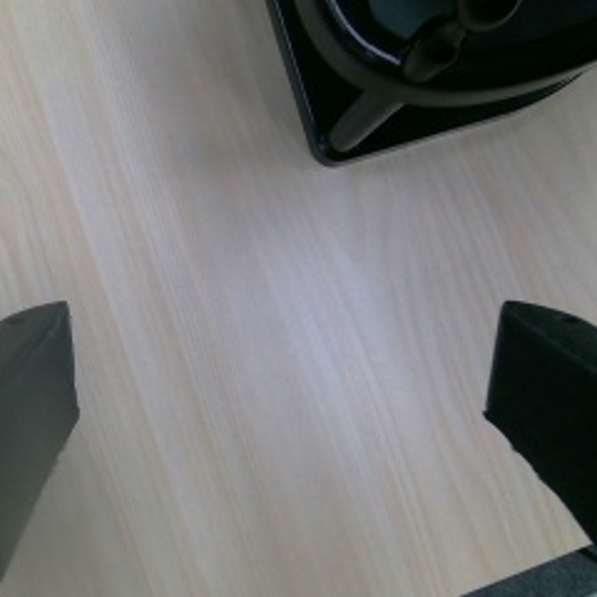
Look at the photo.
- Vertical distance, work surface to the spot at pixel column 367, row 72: 0.099 m
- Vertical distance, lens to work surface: 0.282 m
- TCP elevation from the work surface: 0.170 m
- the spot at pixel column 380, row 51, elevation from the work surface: 0.105 m
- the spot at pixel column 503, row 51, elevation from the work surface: 0.114 m
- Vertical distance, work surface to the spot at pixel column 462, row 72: 0.111 m
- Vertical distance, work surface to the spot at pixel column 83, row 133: 0.000 m
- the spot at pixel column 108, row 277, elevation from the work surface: 0.000 m
